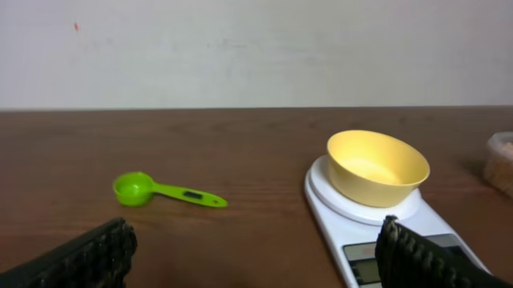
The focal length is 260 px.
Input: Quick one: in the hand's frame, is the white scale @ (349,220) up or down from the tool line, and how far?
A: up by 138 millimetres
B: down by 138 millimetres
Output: B
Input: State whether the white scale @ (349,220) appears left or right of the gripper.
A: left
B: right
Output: B
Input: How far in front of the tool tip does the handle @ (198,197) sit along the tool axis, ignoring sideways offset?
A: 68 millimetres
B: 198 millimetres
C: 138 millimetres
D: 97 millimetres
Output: B
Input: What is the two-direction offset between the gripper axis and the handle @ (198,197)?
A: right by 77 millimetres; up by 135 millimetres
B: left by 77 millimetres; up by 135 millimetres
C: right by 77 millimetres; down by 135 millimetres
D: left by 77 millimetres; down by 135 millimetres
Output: D
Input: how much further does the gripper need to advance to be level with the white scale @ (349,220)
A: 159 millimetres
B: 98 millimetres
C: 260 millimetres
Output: A
